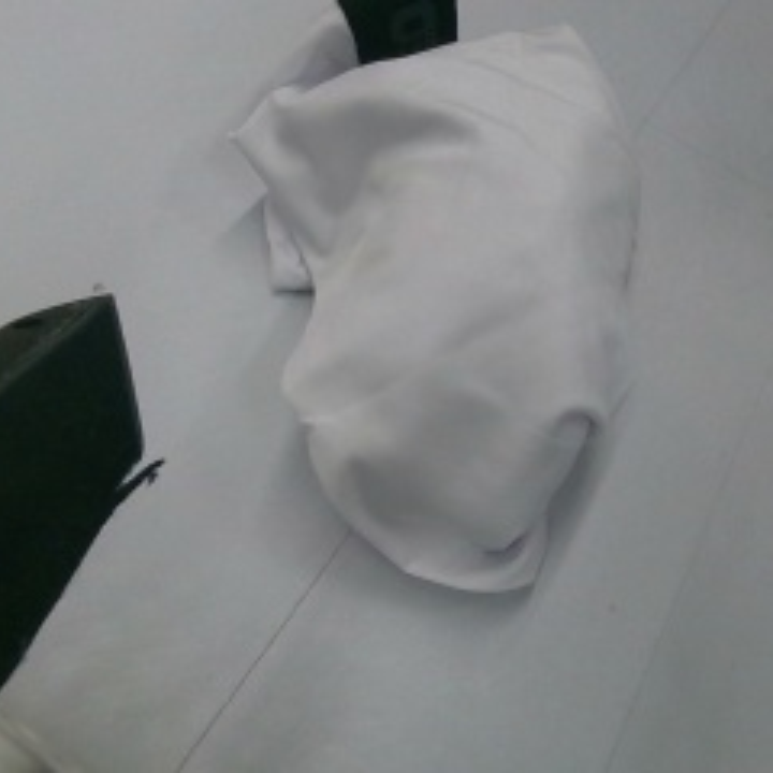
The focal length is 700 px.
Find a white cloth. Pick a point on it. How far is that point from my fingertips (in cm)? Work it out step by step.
Where the fingertips would meet: at (465, 356), depth ≈ 10.8 cm
White cloth: at (442, 162), depth ≈ 18.6 cm
Ahead = object depth − fingertip depth = 18.6 − 10.8 = 7.8 cm
Right of the fingertips ≈ -0.3 cm
Down from the fingertips ≈ -5.5 cm
Distance = √(ahead² + right² + down²) = √(7.8² + (-0.3)² + (-5.5)²) = 9.5 cm
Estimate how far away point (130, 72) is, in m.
0.28
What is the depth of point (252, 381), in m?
0.22
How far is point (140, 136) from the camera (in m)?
0.26
